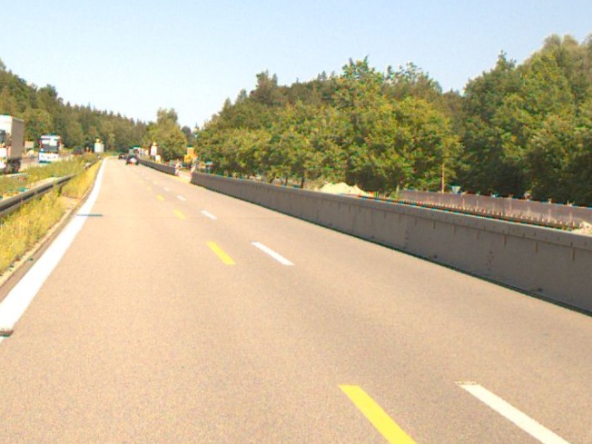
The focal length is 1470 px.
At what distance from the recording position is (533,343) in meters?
12.9

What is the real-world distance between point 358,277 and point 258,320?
17.7 ft

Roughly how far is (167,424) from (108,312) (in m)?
6.41

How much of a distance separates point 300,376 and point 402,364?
3.55ft

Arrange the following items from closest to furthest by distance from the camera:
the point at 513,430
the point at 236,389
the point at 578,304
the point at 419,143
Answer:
the point at 513,430 < the point at 236,389 < the point at 578,304 < the point at 419,143

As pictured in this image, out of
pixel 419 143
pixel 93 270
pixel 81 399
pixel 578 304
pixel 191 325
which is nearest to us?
pixel 81 399

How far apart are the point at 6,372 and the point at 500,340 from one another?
457cm

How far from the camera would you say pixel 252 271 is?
20.4 meters

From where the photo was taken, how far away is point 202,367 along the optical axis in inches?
435

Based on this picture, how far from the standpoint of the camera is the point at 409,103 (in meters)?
68.9

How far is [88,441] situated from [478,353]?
4824mm

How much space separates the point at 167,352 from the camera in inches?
469

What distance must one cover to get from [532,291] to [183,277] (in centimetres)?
454

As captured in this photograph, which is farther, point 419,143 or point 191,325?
point 419,143

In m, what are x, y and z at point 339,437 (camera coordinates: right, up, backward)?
(0.24, -1.16, -8.42)

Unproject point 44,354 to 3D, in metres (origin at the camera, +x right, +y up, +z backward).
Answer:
(-1.99, -1.00, -11.54)

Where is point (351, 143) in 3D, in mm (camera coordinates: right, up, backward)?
(2819, 3829, -74955)

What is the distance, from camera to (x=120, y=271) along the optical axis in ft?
65.8

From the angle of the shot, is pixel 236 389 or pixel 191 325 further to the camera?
pixel 191 325

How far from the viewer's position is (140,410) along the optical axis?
9.10 meters

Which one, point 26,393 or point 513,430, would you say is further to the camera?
point 26,393

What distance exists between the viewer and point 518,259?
19261 mm

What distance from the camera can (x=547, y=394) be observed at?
33.1ft
